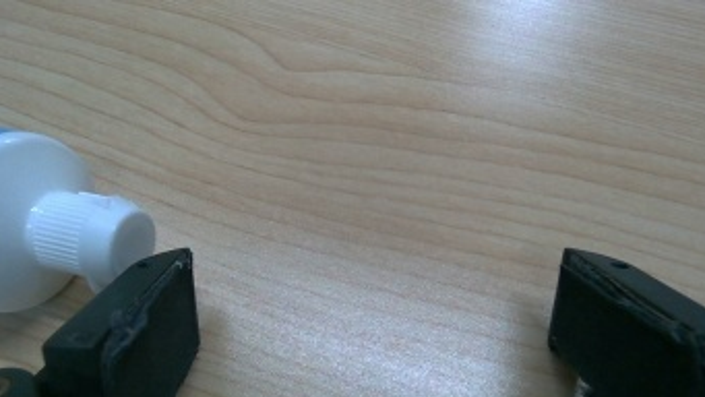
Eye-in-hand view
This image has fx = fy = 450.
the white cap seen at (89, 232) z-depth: 83 mm
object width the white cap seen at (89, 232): 16 mm
